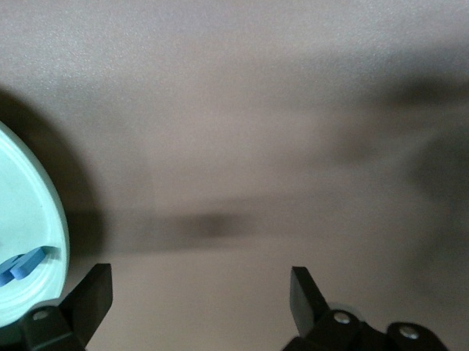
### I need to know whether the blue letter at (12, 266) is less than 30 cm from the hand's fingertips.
yes

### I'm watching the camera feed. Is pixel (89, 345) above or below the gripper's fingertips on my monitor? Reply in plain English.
Pixel (89, 345) appears below the gripper's fingertips in the photo.

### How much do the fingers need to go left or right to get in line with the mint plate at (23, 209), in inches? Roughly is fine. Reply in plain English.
The arm's lateral step to align the jaws with the mint plate at (23, 209) is 5 in left.

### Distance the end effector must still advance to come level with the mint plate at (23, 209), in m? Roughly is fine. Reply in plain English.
The forward distance from the fingertips along the gripper's pointing direction to the mint plate at (23, 209) is 0.05 m.

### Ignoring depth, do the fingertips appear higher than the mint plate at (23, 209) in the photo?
No.

